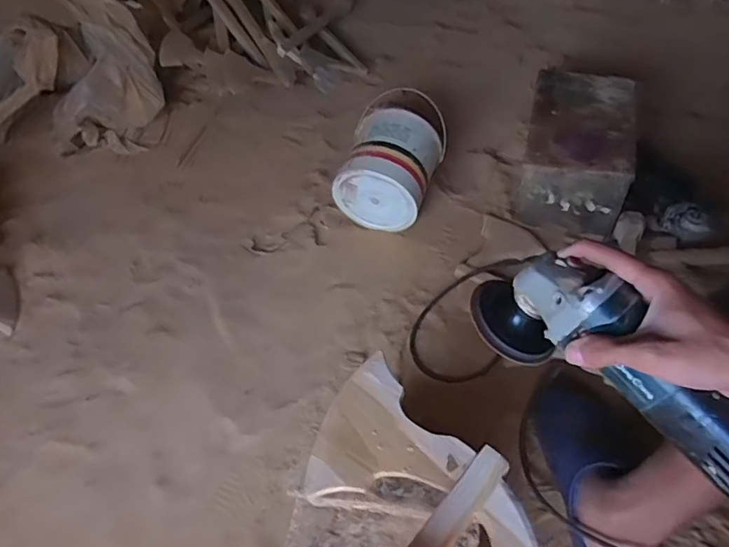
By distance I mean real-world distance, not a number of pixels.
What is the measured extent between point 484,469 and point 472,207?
0.75 m

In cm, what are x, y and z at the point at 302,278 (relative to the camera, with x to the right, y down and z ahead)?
(-12.3, 1.0, 104.1)

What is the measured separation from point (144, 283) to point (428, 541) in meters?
0.83

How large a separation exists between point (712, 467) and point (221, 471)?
2.171ft

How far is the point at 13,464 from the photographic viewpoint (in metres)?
0.84

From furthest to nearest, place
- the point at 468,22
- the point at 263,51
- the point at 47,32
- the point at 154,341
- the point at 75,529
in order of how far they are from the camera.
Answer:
the point at 468,22 > the point at 263,51 > the point at 47,32 > the point at 154,341 > the point at 75,529

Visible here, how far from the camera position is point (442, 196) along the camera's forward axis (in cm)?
114.3

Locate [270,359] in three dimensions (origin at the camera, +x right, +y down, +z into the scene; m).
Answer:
(-0.167, 0.153, 0.938)

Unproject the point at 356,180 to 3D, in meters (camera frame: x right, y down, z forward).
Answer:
(-0.016, -0.179, 1.003)

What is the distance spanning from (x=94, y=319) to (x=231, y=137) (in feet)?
1.81

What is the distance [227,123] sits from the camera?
4.368 ft

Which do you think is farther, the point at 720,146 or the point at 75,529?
the point at 720,146

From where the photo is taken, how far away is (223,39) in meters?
1.38

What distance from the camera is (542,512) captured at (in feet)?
2.33

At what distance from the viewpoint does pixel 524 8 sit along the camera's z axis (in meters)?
1.49

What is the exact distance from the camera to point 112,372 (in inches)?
36.69

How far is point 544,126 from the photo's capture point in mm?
1019

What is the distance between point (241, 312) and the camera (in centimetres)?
100.2

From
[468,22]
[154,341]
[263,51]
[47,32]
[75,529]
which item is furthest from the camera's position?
[468,22]

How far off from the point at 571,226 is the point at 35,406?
3.358 feet

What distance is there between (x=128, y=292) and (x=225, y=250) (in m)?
0.20

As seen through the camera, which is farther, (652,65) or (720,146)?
(652,65)

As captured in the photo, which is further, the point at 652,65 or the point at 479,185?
the point at 652,65
